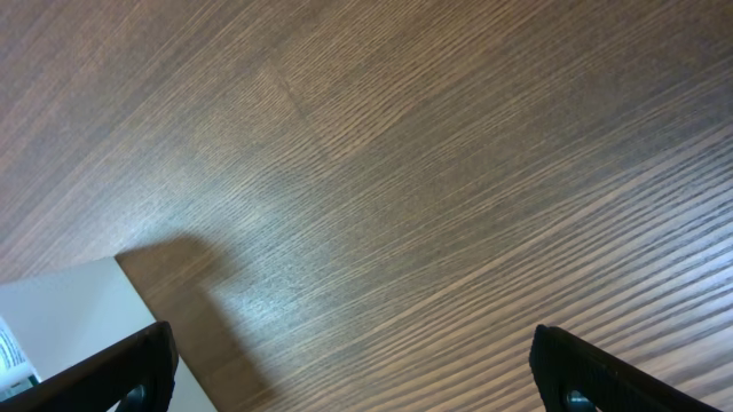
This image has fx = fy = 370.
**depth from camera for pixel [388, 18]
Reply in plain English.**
Maybe 26.4cm.

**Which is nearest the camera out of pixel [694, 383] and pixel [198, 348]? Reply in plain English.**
That's pixel [694, 383].

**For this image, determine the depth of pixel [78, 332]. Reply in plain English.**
Roughly 28.2cm.

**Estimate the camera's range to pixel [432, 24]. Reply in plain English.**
Around 25.6cm.

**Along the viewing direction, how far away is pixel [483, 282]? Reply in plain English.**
Roughly 26.4cm.

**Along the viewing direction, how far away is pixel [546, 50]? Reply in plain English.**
The depth is 23.9cm.

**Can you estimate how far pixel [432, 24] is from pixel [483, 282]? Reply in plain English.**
18.4cm

